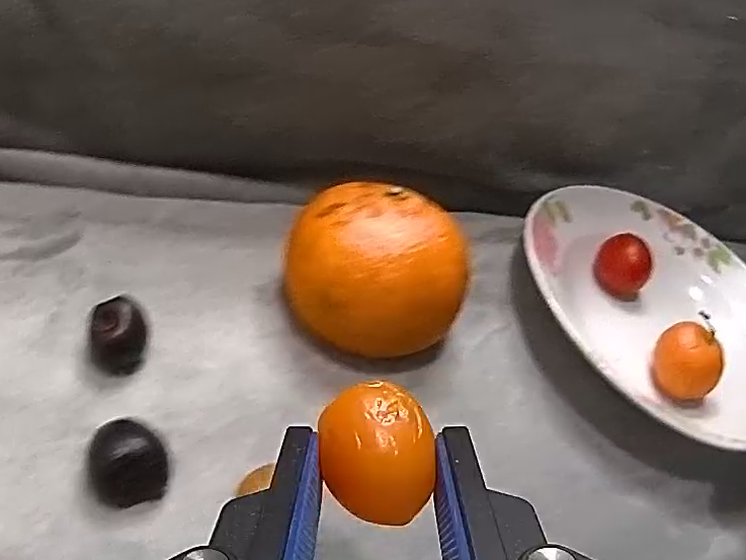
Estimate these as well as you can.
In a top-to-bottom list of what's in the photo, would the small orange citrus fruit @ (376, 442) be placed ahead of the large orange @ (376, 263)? no
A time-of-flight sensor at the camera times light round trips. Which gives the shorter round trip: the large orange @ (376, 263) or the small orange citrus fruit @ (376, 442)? the small orange citrus fruit
